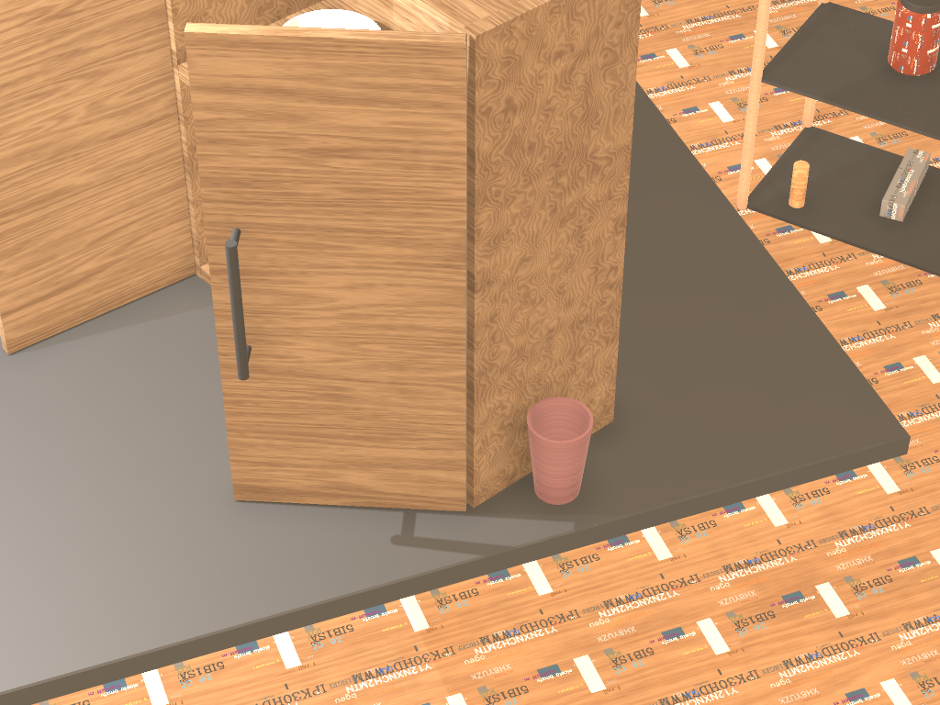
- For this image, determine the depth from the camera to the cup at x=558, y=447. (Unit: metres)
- 2.07m
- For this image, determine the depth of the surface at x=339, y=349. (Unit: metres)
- 1.99m
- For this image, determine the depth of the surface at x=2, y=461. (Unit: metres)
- 2.19m
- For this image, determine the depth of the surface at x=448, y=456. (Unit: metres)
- 2.08m
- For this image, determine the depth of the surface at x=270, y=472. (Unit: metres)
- 2.11m
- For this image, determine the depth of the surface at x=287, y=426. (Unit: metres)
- 2.07m
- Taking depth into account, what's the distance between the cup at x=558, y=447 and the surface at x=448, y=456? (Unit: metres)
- 0.11m
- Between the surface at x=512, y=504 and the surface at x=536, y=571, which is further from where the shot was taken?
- the surface at x=536, y=571
